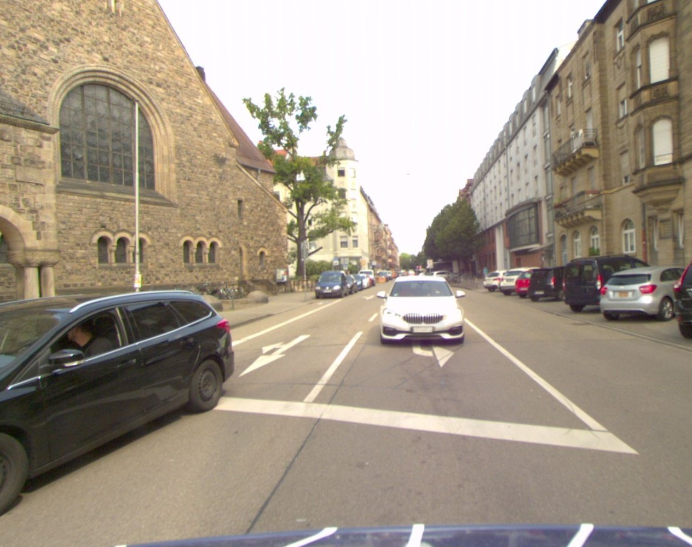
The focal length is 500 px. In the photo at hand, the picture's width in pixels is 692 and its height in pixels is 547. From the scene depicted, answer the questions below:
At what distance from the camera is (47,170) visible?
61.0 feet

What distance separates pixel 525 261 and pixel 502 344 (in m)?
41.8

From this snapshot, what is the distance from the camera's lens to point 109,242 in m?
28.4

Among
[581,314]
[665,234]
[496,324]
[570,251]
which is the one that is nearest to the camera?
[496,324]

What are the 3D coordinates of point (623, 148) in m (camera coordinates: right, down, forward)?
(15.14, -6.74, 25.00)

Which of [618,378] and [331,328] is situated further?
[331,328]

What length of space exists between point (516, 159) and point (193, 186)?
34763 millimetres

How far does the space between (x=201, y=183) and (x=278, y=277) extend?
1008 centimetres

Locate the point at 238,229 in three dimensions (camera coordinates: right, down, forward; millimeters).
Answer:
(-6925, -3015, 35995)

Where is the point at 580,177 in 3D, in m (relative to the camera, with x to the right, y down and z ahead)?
(15.65, -6.30, 30.86)

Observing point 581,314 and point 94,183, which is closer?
point 581,314

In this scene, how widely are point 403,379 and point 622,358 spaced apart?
430 cm

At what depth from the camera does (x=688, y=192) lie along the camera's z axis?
61.9ft

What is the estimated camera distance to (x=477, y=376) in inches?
302

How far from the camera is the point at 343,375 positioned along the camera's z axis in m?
8.27

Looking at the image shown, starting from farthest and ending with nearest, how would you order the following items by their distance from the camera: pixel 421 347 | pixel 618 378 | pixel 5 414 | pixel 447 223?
pixel 447 223 → pixel 421 347 → pixel 618 378 → pixel 5 414

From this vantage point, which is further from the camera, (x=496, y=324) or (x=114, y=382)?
(x=496, y=324)

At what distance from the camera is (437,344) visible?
11.1 metres

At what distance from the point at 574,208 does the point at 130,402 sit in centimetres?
3339

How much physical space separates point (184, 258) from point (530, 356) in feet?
87.2

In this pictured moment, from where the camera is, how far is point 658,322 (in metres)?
11.7

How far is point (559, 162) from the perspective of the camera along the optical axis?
3276cm

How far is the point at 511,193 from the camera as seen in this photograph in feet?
183
